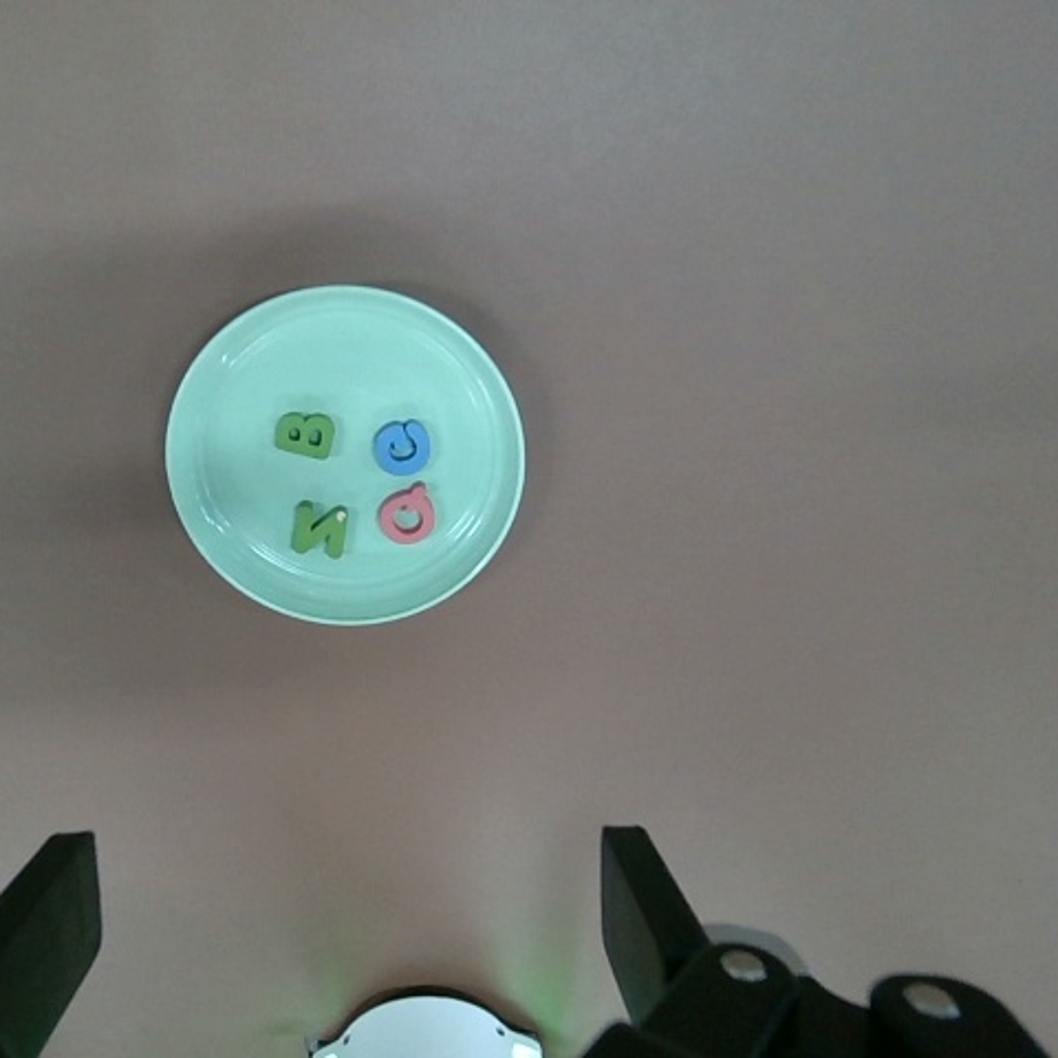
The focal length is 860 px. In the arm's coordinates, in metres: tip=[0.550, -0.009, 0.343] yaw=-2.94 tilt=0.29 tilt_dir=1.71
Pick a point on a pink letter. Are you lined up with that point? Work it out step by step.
Pink letter: at (406, 516)
Spot straight below the gripper: (390, 399)
Offset right in the image ≈ 0.008 m
Offset up in the image ≈ -0.069 m
Image right, in the arm's axes = (cos(yaw), sin(yaw)) = (cos(-2.94), sin(-2.94)) = (-0.980, -0.200)
Image up, in the arm's axes = (-sin(yaw), cos(yaw)) = (0.200, -0.980)
Move = offset right · image right + offset up · image up = 0.008 · (-0.980, -0.200) + (-0.069) · (0.200, -0.980) = (-0.022, 0.066) m
New position = tip + move = (0.550, -0.009) + (-0.022, 0.066) = (0.528, 0.057) m
Distance to move = √((-0.022)² + 0.066²) = 0.070 m
Lined up (within 0.02 m)? 0.070 ≥ 0.02, so no
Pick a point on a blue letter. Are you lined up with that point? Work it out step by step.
Blue letter: at (402, 444)
Spot straight below the gripper: (390, 399)
Offset right in the image ≈ 0.006 m
Offset up in the image ≈ -0.025 m
Image right, in the arm's axes = (cos(yaw), sin(yaw)) = (cos(-2.94), sin(-2.94)) = (-0.980, -0.200)
Image up, in the arm's axes = (-sin(yaw), cos(yaw)) = (0.200, -0.980)
Move = offset right · image right + offset up · image up = 0.006 · (-0.980, -0.200) + (-0.025) · (0.200, -0.980) = (-0.011, 0.023) m
New position = tip + move = (0.550, -0.009) + (-0.011, 0.023) = (0.539, 0.014) m
Distance to move = √((-0.011)² + 0.023²) = 0.025 m
Lined up (within 0.02 m)? 0.025 ≥ 0.02, so no
